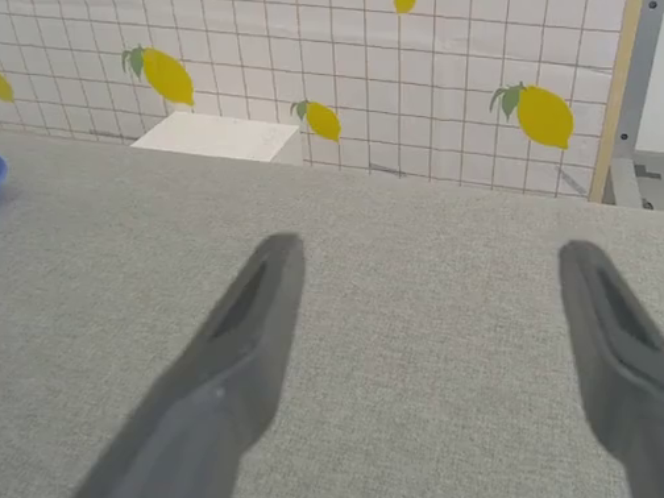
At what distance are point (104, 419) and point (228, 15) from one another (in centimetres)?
72.4

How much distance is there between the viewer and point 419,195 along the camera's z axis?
0.417 m

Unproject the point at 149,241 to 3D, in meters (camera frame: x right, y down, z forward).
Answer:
(-0.103, -0.005, 0.388)

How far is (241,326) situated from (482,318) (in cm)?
24.9

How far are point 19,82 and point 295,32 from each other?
0.502 meters

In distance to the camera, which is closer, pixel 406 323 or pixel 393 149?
pixel 406 323

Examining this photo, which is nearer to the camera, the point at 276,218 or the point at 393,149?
the point at 276,218

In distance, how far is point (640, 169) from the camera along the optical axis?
39.62 inches

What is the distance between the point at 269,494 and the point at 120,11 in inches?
33.98

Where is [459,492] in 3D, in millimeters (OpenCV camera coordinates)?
(49, 92, 250)

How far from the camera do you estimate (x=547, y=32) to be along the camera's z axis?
2.490 feet

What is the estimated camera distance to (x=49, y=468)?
27.4 cm

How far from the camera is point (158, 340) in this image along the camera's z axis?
324mm

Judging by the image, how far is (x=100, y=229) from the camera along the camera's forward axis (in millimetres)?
400

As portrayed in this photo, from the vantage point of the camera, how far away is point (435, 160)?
0.917m

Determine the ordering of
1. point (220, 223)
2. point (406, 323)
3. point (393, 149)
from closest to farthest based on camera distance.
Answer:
point (406, 323) < point (220, 223) < point (393, 149)

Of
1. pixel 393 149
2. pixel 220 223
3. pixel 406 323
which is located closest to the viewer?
pixel 406 323

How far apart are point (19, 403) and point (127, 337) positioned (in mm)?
51

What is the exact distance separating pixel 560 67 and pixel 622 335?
776mm

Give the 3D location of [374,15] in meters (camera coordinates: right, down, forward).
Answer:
(0.057, -0.306, 0.824)

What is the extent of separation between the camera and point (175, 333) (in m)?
0.326

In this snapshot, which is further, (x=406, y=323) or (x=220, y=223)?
(x=220, y=223)

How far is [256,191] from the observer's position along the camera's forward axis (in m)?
0.427
